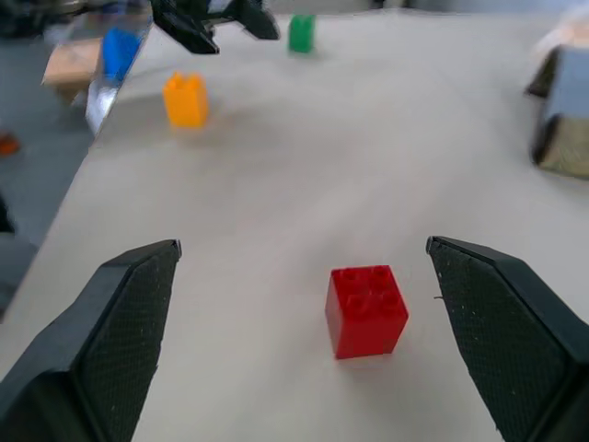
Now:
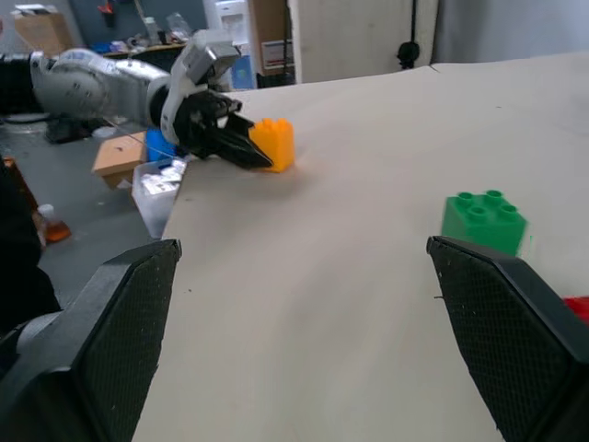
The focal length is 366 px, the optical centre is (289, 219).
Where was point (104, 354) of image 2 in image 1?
on the gripper
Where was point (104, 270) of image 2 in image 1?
on the gripper
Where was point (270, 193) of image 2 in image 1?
[180, 148]
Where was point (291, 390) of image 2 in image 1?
hidden
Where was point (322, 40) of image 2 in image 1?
out of view
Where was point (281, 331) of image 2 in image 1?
hidden
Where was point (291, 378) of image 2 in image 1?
hidden
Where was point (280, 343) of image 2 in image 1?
hidden
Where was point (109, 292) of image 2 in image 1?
on the gripper
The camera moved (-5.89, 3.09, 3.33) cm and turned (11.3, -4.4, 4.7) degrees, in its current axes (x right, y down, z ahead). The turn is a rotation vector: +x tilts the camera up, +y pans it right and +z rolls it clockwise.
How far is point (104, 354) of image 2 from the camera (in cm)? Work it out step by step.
Same point in image 1: it moves with the camera, so can't triangulate
Depth by eye ≈ 6.1 cm
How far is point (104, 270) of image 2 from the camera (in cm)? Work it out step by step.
Same point in image 1: it moves with the camera, so can't triangulate
Depth by eye ≈ 7.5 cm
